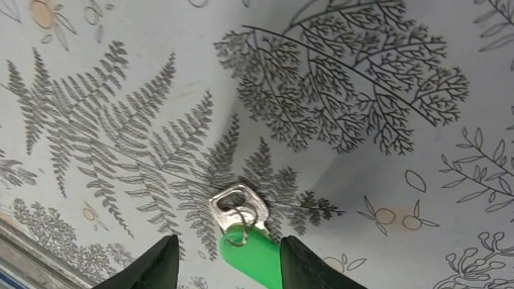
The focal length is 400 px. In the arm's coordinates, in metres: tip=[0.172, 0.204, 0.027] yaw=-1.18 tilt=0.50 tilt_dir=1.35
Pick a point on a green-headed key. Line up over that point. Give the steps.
Green-headed key: at (246, 248)
Where the gripper would land: (248, 215)
Error right in the picture ≈ 0.001 m
Error up in the picture ≈ -0.014 m
Picture right, in the arm's axes = (cos(yaw), sin(yaw)) = (cos(-1.18), sin(-1.18)) = (0.381, -0.925)
Picture up, in the arm's axes = (-sin(yaw), cos(yaw)) = (0.925, 0.381)
Move = error right × picture right + error up × picture up = 0.001 × (0.381, -0.925) + (-0.014) × (0.925, 0.381) = (-0.013, -0.006) m
Target = tip + move = (0.172, 0.204) + (-0.013, -0.006) = (0.159, 0.198) m
Length of the move = √((-0.013)² + (-0.006)²) = 0.014 m
Lined up already (within 0.02 m)? 0.014 < 0.02, so yes
